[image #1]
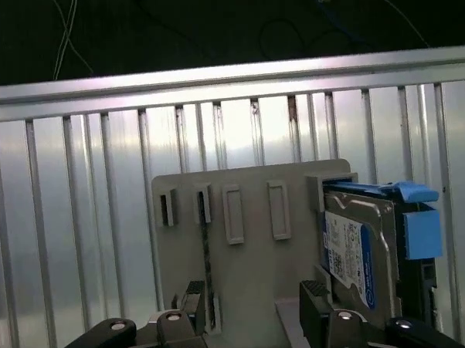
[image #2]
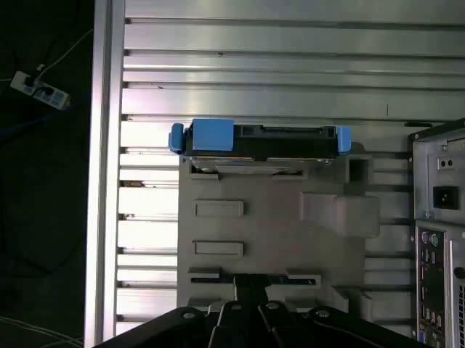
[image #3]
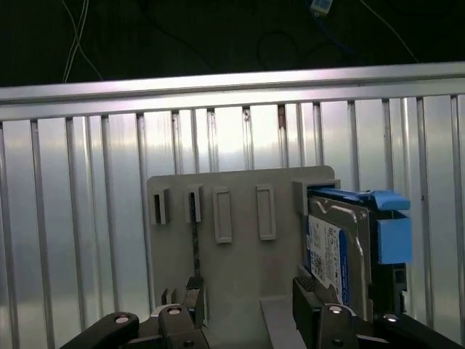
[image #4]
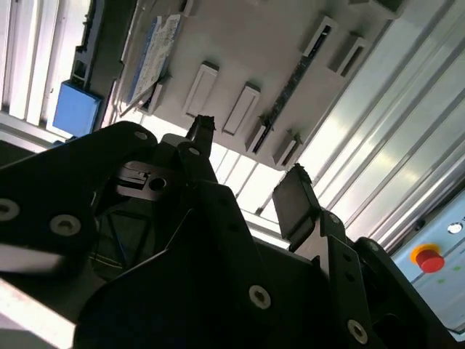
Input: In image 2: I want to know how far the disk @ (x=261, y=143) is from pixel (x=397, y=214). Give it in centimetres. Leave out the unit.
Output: 24.5
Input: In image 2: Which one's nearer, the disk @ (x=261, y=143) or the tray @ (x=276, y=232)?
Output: disk
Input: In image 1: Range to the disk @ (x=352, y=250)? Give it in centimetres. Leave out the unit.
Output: 23.3
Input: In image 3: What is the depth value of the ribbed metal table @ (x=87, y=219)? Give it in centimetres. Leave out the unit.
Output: 32.3
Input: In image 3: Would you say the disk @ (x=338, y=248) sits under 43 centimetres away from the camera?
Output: yes
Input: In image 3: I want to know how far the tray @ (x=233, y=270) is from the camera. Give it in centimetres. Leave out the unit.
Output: 31.8
